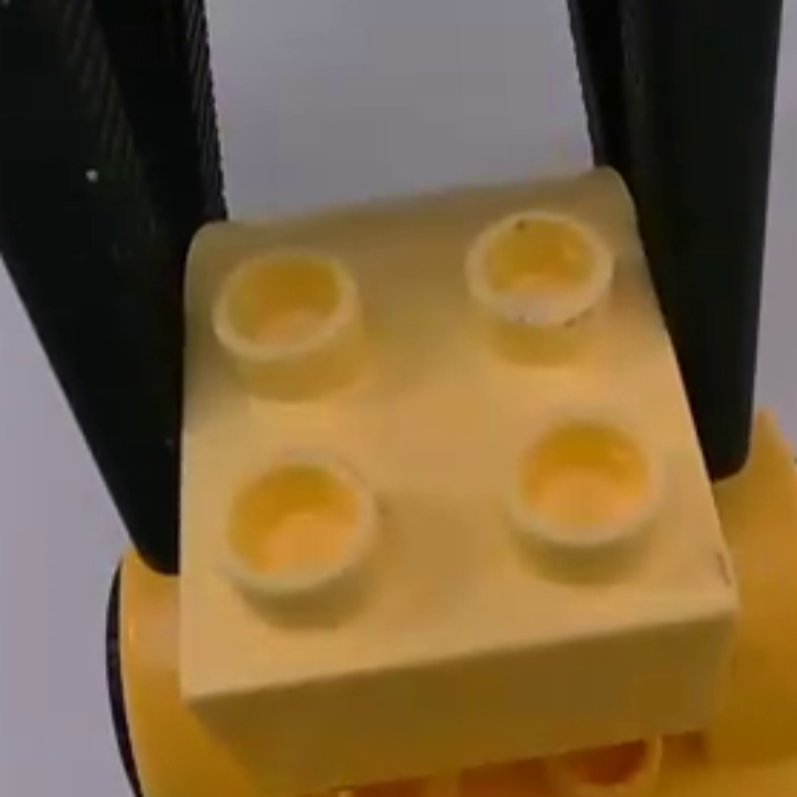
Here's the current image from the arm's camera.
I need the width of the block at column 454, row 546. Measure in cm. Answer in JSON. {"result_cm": 3.2}
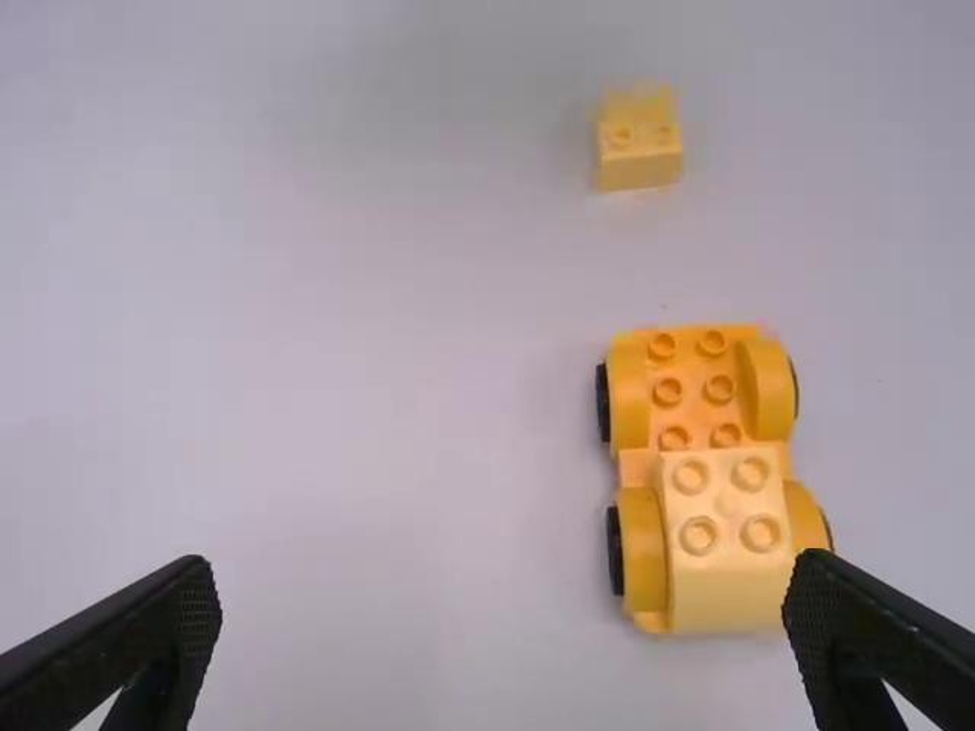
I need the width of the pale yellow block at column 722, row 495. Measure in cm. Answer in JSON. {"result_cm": 3.3}
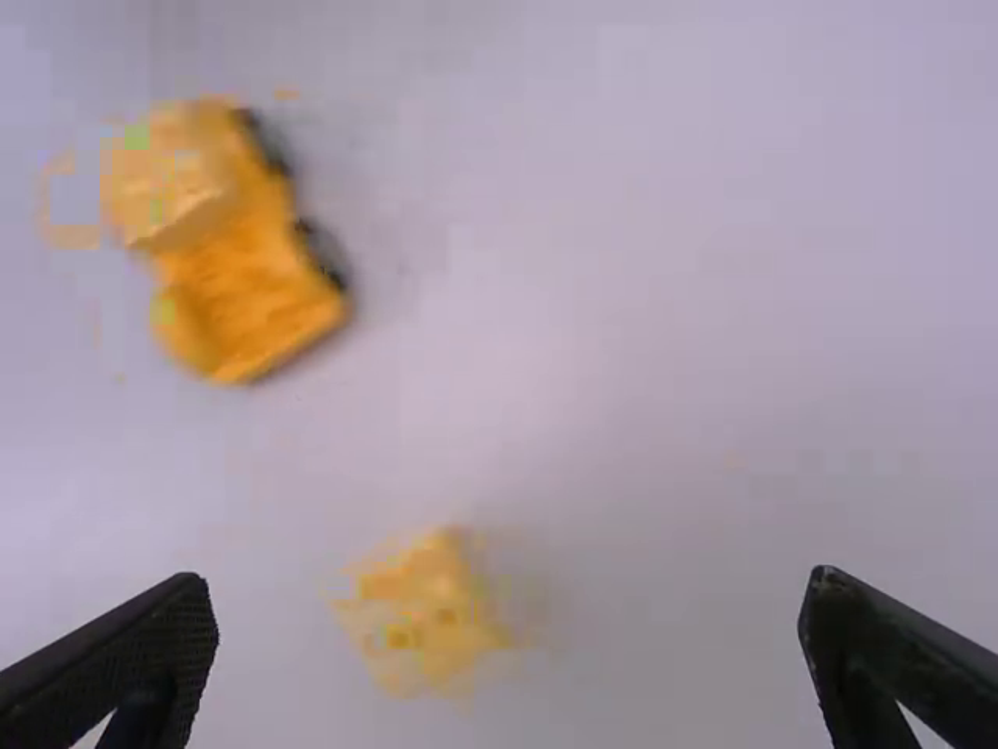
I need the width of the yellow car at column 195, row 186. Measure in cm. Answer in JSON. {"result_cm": 5.2}
